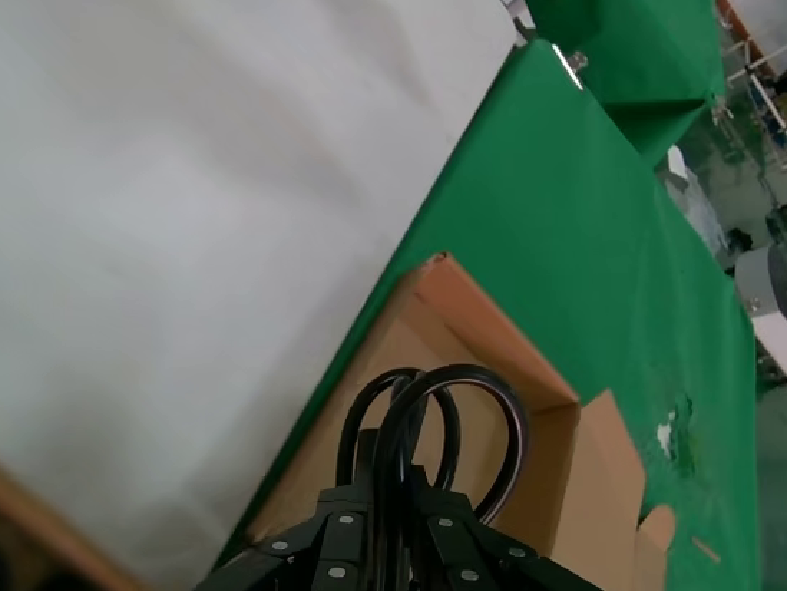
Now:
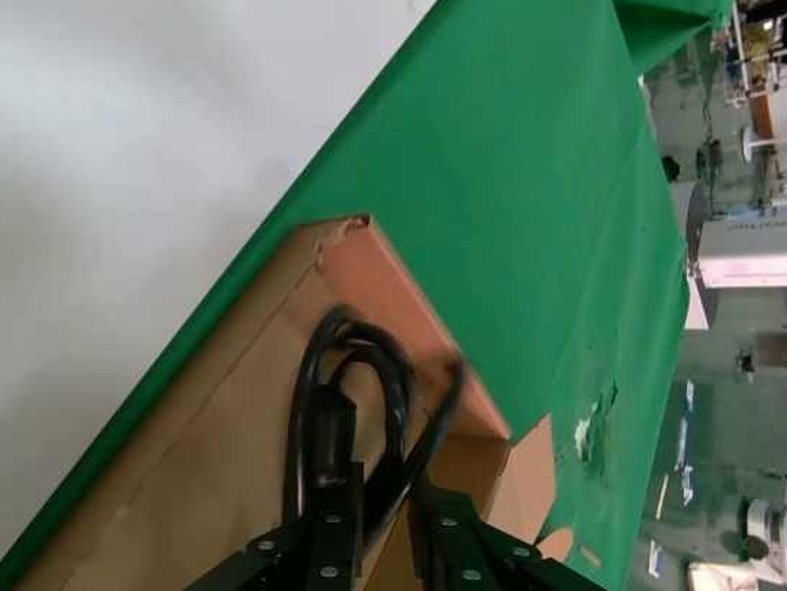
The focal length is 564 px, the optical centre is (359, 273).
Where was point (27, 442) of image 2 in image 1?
[288, 381]
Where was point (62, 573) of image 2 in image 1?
[323, 426]
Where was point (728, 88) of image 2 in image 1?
[781, 155]
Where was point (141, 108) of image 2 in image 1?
[313, 213]
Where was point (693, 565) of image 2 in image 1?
out of view
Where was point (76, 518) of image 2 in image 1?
[318, 418]
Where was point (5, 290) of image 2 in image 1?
[269, 304]
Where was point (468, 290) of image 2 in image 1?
[529, 315]
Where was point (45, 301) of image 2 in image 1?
[286, 310]
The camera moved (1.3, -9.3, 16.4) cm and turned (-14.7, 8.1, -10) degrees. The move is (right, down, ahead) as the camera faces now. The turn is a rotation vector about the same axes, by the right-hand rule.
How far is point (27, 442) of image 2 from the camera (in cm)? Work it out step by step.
Same point in image 1: (288, 381)
Lens distortion: small
Corrected for the turn = (288, 381) rotated by (14.7, -8.1, 10) degrees = (201, 215)
Disparity in y = 215 − 442 = -227 px
Pixels from centre = 215 − 273 = -58 px
Depth = (focal length × move down − pixels from centre × move ahead) / disparity = (564 × (-9.3) − (-58) × 16.4) / (-227) = (-5245.2 − (-951.2)) / (-227) = -4294 / (-227) = 18.9 cm
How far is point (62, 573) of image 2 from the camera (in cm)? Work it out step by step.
Same point in image 1: (323, 426)
Lens distortion: small
Corrected for the turn = (323, 426) rotated by (14.7, -8.1, 10) degrees = (231, 264)
Disparity in y = 264 − 573 = -309 px
Pixels from centre = 264 − 273 = -9 px
Depth = (focal length × move down − pixels from centre × move ahead) / disparity = (564 × (-9.3) − (-9) × 16.4) / (-309) = (-5245.2 − (-147.6)) / (-309) = -5097.6 / (-309) = 16.5 cm
